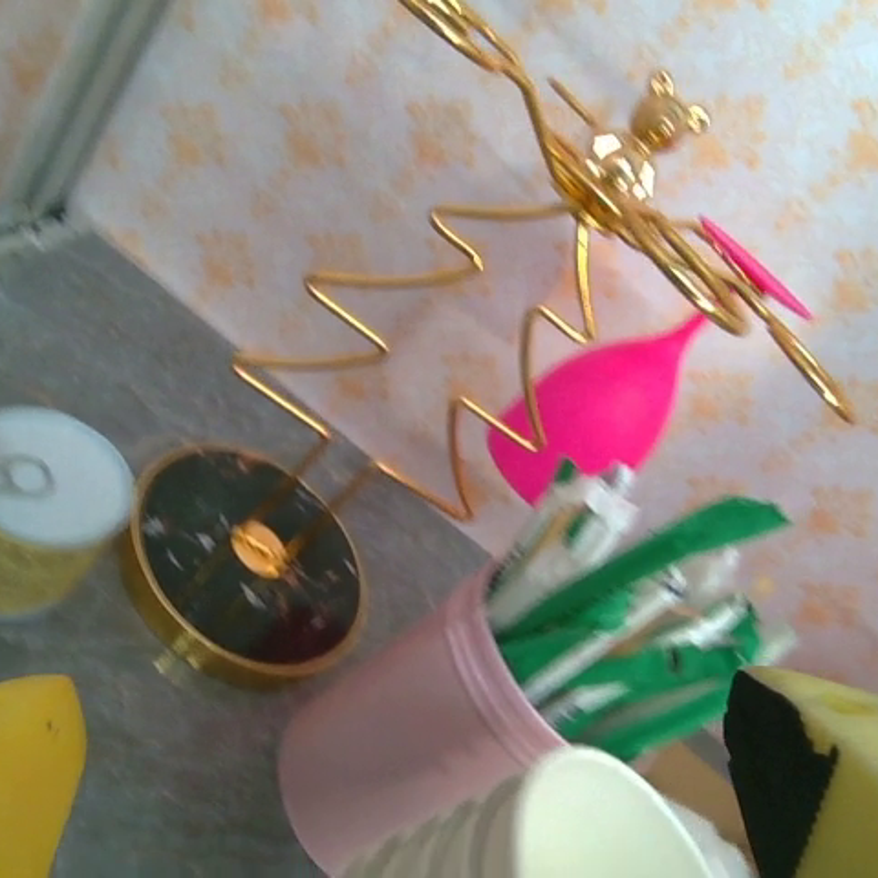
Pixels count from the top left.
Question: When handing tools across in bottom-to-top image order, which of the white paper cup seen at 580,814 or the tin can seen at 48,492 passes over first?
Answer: The white paper cup

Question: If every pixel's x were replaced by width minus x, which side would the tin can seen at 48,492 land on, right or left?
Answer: Right

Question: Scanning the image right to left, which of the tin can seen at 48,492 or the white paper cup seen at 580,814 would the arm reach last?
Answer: The tin can

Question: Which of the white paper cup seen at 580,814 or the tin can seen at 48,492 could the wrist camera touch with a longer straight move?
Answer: The tin can

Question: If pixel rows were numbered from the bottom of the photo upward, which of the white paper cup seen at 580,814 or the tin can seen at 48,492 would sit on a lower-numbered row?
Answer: The white paper cup

